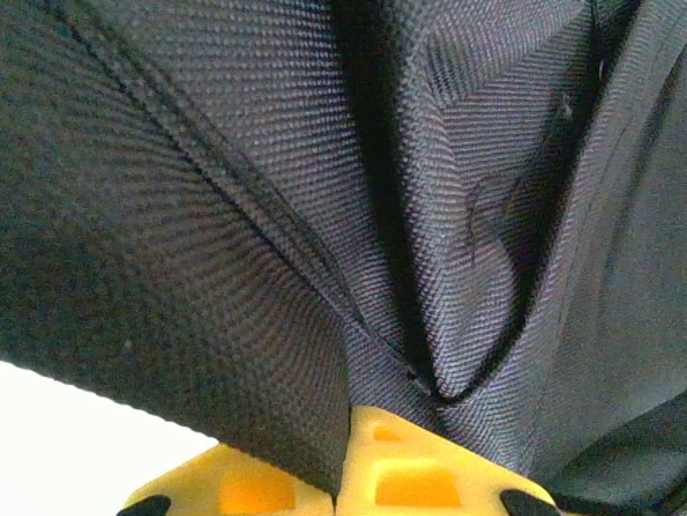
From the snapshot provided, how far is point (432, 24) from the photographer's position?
3.07 inches

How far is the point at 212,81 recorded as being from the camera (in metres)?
0.065

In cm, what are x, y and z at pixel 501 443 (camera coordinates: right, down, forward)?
(3.6, 4.3, 12.3)

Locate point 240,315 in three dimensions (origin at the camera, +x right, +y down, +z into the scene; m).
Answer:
(-0.013, 0.007, 0.065)

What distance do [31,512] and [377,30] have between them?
168 mm

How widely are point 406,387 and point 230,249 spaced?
57mm

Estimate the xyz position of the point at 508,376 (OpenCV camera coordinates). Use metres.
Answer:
(0.036, 0.026, 0.118)

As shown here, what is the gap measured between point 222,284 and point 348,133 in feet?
0.123

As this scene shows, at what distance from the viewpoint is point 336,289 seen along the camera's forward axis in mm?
90

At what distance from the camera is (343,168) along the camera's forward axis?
8.8 cm

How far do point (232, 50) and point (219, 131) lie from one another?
1.1cm

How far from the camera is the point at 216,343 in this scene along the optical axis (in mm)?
61

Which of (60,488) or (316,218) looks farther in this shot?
(60,488)

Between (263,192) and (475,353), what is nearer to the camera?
(263,192)

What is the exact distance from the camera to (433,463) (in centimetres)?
7.3

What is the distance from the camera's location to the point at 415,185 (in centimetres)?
8.9

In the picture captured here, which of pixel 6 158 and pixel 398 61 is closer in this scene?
pixel 6 158

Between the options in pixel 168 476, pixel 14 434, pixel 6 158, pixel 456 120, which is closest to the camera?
pixel 6 158

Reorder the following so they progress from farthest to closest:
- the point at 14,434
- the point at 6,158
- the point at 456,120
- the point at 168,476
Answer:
the point at 14,434
the point at 456,120
the point at 168,476
the point at 6,158

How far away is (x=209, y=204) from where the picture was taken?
6.6 cm

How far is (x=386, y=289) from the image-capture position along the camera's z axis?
10.2 centimetres

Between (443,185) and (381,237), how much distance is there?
1.5 cm

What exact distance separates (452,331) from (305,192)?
0.044m
